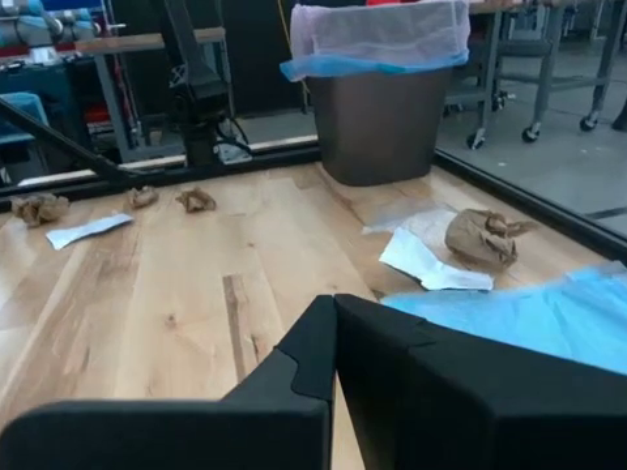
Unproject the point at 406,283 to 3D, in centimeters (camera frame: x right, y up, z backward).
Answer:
(8.8, -4.6, -40.5)

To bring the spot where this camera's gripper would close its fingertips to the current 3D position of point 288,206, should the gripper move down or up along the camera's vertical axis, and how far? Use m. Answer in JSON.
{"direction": "up", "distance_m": 0.058}

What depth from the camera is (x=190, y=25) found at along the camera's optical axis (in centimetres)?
64.1

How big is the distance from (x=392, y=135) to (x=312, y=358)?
55.7cm

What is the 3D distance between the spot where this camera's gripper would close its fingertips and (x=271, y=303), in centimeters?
28.9

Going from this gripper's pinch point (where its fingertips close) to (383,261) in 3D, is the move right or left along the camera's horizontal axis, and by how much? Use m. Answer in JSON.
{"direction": "right", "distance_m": 0.063}

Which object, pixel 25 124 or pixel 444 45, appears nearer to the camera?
pixel 444 45

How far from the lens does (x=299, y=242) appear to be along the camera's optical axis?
49.4 centimetres

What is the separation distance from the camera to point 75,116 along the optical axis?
2.37 m

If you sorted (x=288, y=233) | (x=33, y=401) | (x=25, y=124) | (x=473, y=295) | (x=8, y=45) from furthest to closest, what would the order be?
(x=8, y=45)
(x=25, y=124)
(x=288, y=233)
(x=473, y=295)
(x=33, y=401)

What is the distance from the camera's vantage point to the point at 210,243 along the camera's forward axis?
507mm

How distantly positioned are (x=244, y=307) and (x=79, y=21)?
3.60 meters

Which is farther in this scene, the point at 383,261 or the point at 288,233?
the point at 288,233

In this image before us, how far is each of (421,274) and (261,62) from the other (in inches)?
175.05

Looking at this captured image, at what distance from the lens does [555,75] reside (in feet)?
11.74

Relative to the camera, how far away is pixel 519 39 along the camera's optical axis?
10.663 ft

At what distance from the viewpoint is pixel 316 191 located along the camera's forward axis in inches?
24.98

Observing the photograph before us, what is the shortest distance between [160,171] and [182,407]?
72.5 cm

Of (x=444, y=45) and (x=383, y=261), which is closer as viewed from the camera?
(x=383, y=261)

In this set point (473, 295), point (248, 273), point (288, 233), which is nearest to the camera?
point (473, 295)

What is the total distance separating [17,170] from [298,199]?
2652 millimetres

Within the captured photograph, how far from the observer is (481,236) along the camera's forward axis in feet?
1.39

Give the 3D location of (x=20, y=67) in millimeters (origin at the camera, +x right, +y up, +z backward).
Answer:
(-1575, 901, -2175)

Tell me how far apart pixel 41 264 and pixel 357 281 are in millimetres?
379

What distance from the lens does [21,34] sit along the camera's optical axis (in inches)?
86.37

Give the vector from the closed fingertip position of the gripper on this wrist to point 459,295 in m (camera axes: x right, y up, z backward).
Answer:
(0.122, -0.034, -0.267)

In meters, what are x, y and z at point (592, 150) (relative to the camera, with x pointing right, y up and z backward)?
(1.957, 0.592, -3.061)
